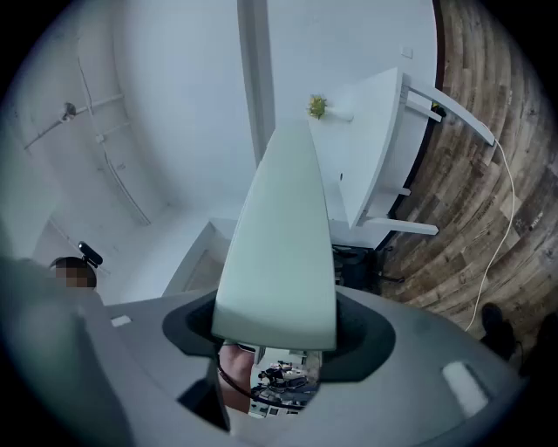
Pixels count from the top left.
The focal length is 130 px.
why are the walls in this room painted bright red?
they aren't red, they're white
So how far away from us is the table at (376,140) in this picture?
approximately 0.447 meters
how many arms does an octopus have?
an octopus has eight arms.
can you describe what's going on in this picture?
it's a wide fisheye view of a plain indoor room, turned on its side, with a long pale gripper finger sticking out in the middle. there's a white table with a small plant by the wall on the right. part of a person's head, with the face blurred out, shows at the left edge.
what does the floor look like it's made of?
it looks like wood planks, or something with a wood-plank finish.
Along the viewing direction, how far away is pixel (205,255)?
approximately 2.918 meters
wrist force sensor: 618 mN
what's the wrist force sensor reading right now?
618 mN
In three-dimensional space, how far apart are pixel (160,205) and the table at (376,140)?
approximately 2.653 meters
